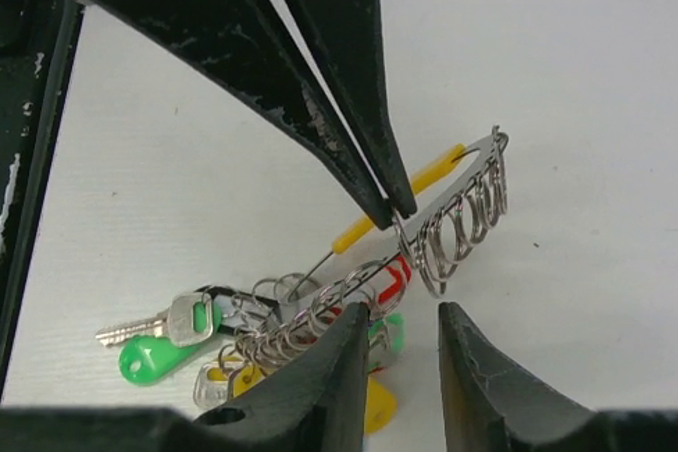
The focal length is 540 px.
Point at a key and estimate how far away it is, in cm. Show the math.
Pixel: (175, 321)
Edges: (100, 341), (213, 313)
Apparent span = sqrt((213 - 100)^2 + (341 - 313)^2) = 116 px
Actual span ≈ 5.2 cm
Distance from the camera = focal length * actual span / apparent span = 540 * 5.2 / 116 = 24.2 cm
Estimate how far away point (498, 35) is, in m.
0.345
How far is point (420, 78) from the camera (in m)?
0.323
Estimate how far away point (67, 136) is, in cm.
28.3
